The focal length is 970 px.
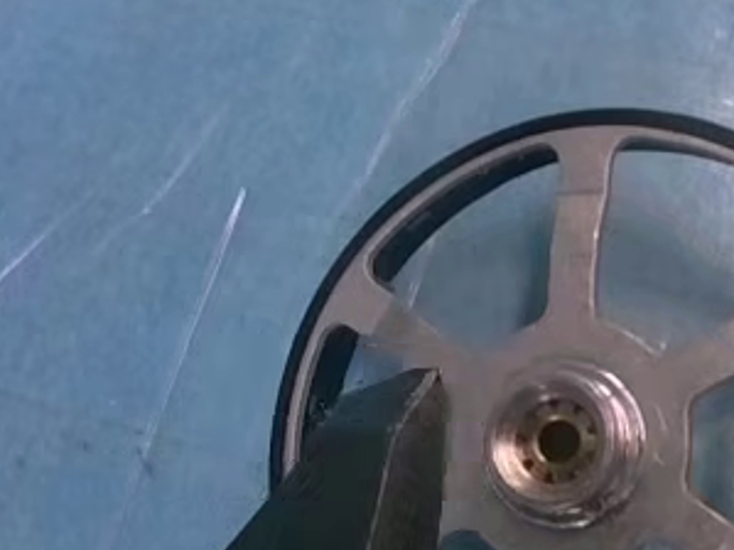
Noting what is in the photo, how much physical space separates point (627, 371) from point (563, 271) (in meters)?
0.02

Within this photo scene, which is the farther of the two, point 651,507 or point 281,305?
point 281,305

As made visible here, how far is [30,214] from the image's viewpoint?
168 millimetres

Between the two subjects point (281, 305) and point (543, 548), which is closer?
point (543, 548)

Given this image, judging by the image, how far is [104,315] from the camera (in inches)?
6.26

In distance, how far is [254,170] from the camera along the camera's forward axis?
16.0 centimetres

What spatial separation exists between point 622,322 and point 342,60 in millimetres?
65

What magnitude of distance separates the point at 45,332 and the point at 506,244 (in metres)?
0.07

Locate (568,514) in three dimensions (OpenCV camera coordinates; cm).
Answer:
(2.4, 2.9, 11.1)

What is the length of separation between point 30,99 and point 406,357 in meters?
0.09

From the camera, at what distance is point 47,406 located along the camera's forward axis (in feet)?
0.52

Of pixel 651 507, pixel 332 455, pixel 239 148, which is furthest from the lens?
pixel 239 148

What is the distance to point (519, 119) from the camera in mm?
152

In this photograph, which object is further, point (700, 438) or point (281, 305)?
point (281, 305)

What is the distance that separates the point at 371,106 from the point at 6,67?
0.217 feet

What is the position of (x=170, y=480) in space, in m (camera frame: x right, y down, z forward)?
(-0.029, 0.031, 0.148)

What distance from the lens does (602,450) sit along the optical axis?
0.11m

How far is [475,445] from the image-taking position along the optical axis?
11.5 cm

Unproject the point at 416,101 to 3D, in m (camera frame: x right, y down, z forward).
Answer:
(0.008, -0.028, 0.157)

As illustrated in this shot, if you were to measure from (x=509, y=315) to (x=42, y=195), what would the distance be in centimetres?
8.1

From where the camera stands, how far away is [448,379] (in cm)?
11.8

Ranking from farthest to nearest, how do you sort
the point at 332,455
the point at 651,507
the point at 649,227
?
the point at 649,227 → the point at 651,507 → the point at 332,455

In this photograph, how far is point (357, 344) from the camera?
5.41 inches
